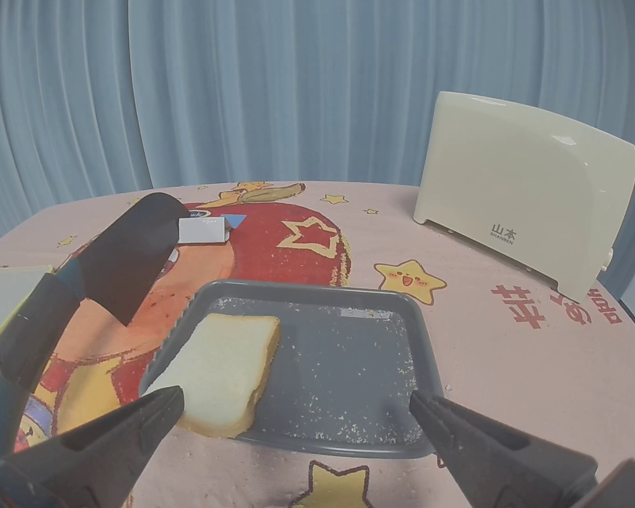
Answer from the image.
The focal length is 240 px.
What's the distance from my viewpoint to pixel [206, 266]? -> Looks like 21.4 cm.
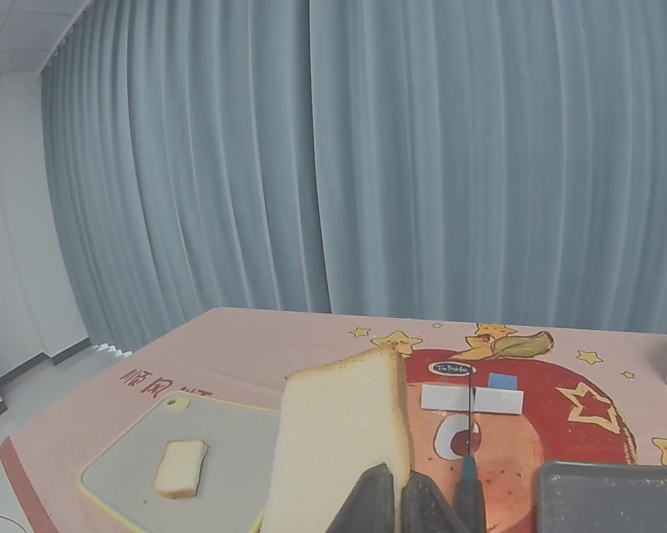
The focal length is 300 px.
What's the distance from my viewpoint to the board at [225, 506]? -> Looks like 22.0 cm.
